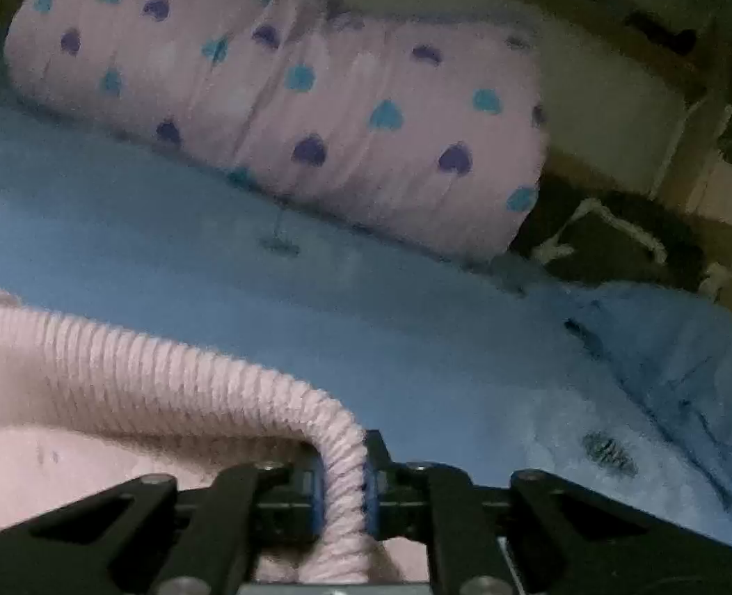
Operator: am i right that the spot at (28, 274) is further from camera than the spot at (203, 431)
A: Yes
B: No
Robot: A: Yes
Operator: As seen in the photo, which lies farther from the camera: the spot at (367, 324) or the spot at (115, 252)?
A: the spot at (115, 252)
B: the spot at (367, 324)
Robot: B: the spot at (367, 324)
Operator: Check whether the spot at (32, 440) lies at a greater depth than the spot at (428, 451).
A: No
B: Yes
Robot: A: No
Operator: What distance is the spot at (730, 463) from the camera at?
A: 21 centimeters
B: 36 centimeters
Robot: B: 36 centimeters
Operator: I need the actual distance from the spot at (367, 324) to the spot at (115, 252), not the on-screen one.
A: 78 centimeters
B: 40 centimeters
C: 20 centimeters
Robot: C: 20 centimeters
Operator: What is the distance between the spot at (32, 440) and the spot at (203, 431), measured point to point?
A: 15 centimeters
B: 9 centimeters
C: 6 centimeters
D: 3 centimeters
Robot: C: 6 centimeters
